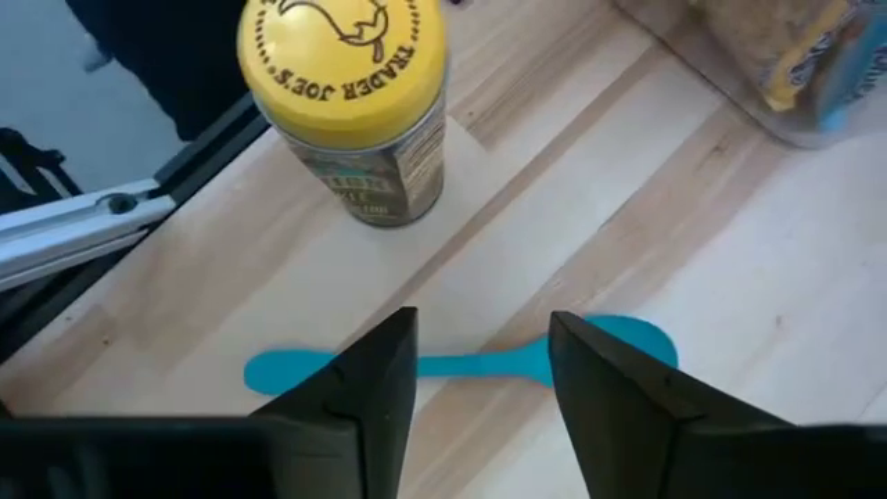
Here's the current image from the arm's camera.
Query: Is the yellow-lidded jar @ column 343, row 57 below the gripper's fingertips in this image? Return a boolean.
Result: False.
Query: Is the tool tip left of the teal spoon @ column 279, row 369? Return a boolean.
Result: False
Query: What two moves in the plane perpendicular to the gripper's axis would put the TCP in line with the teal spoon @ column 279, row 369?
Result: It's 8.1 centimeters left and 5.9 centimeters down.
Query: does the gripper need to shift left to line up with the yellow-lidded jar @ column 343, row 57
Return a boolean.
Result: True
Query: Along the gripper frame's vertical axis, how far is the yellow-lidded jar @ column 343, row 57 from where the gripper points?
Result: The gripper should go 6.1 centimeters up.
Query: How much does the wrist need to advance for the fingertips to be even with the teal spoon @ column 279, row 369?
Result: 6.7 centimeters along the approach axis.
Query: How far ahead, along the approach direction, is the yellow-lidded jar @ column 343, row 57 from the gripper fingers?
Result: 1.3 centimeters from the fingertips.
